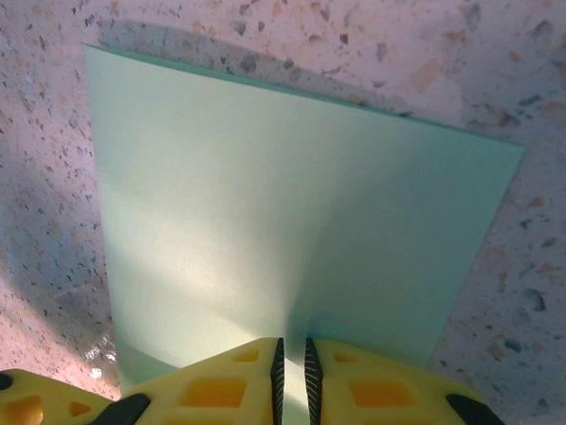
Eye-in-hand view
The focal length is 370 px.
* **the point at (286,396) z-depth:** 10.2 centimetres
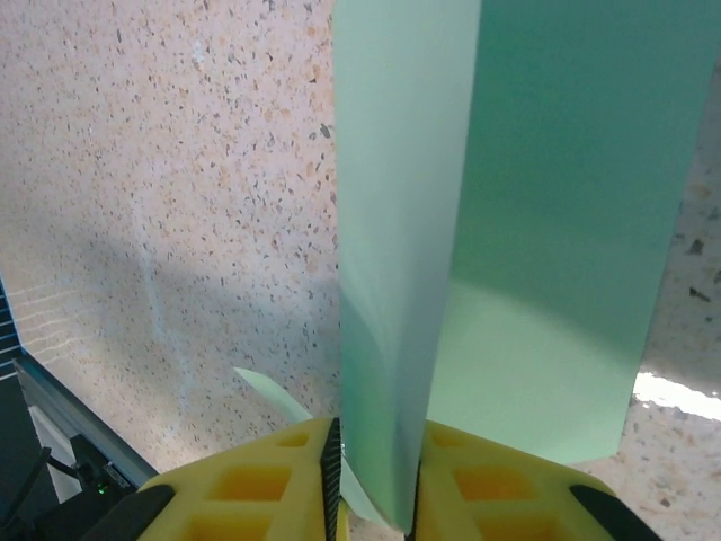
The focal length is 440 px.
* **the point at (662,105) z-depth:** 8.6 centimetres
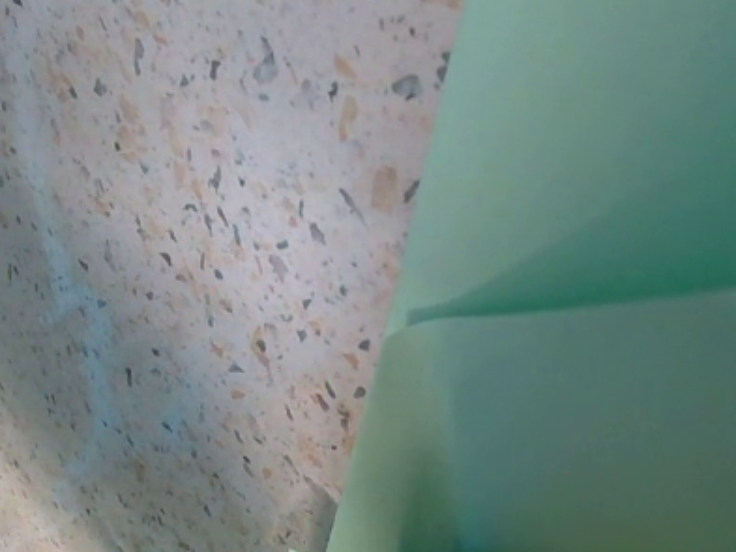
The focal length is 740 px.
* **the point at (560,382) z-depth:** 6.8 centimetres
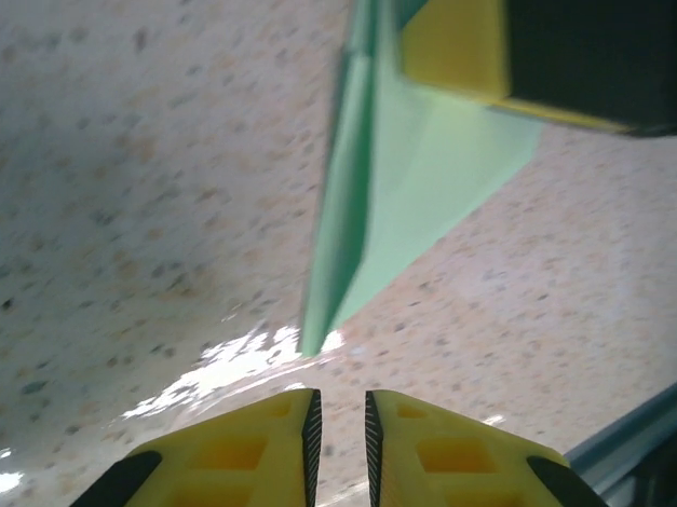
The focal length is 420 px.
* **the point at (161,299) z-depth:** 10.6 centimetres
